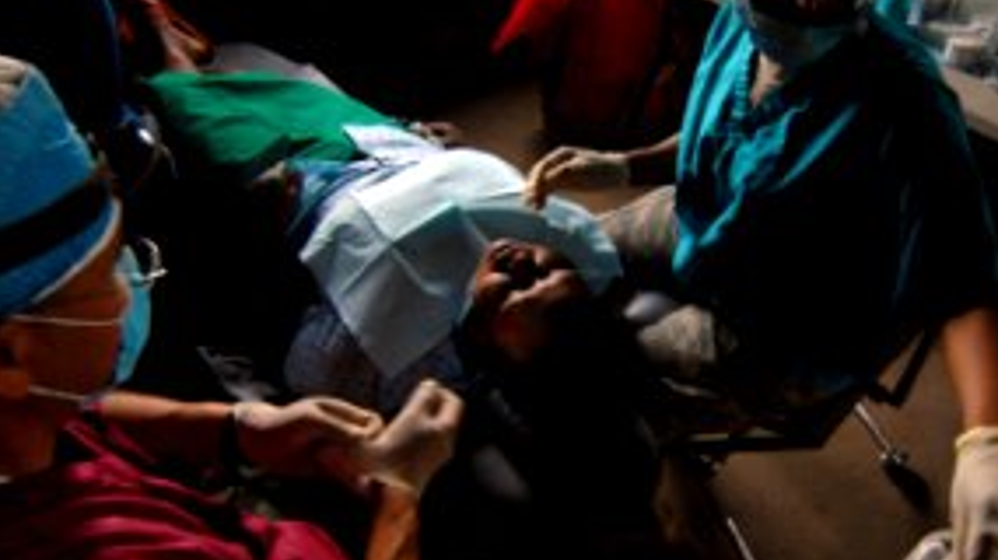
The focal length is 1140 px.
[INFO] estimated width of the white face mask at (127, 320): 0.5 feet
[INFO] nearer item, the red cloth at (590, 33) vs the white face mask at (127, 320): the white face mask
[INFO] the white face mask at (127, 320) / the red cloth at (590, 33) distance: 4.8 feet
